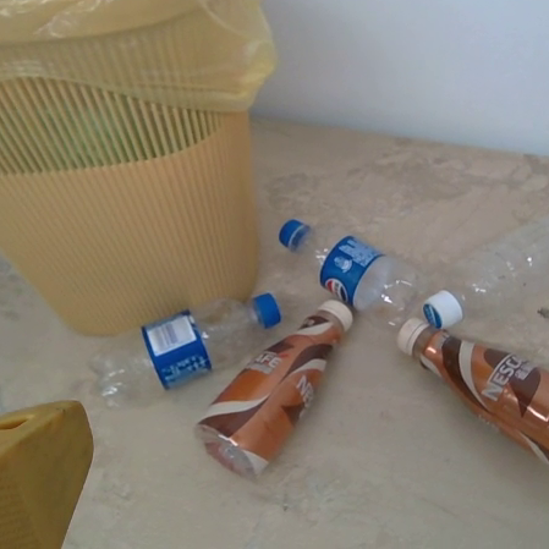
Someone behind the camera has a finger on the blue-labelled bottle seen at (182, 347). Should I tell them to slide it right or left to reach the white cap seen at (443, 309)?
Right.
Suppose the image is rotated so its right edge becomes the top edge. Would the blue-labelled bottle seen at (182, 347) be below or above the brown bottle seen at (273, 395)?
Below.
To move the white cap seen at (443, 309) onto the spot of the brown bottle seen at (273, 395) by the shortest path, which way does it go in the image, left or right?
Left.
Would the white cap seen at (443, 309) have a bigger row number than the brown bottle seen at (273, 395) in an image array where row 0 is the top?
No.
